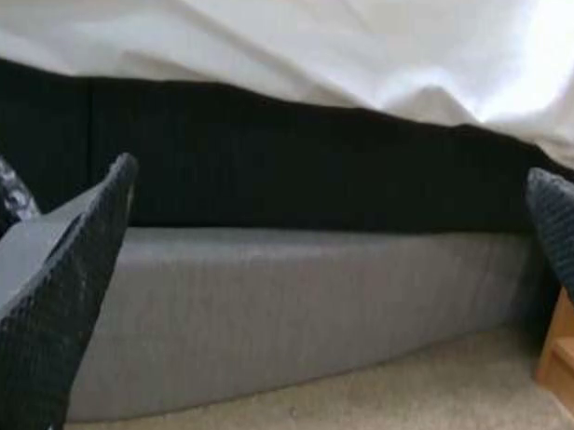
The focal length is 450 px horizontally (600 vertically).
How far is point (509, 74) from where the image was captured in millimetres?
532

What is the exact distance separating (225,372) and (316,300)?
130mm

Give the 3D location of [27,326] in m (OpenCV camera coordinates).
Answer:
(-0.043, 0.014, 0.078)

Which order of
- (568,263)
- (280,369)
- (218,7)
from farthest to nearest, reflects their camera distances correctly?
(280,369)
(218,7)
(568,263)

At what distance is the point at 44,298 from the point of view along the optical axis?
82mm

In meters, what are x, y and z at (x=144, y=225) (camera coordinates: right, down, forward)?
(-0.152, 0.008, 0.495)

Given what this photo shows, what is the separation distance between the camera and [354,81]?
494mm

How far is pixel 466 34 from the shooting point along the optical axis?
20.74 inches

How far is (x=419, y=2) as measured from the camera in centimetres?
51.6

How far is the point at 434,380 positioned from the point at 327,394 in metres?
0.180

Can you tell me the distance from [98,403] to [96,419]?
17mm

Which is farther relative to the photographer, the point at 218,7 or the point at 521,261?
the point at 521,261

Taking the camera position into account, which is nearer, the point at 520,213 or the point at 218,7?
the point at 218,7

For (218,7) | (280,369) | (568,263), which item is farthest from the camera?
(280,369)

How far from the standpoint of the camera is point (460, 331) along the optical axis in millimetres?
760

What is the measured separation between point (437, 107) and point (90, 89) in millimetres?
371

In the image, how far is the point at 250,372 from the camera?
58.0 centimetres

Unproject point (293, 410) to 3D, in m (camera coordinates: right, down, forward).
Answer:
(0.010, 0.188, 0.590)

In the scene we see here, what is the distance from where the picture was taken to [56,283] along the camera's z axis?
0.085m

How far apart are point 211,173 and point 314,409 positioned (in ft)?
0.889

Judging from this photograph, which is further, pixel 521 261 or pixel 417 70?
pixel 521 261

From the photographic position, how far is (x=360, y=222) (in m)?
0.585

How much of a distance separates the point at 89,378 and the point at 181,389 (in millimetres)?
102
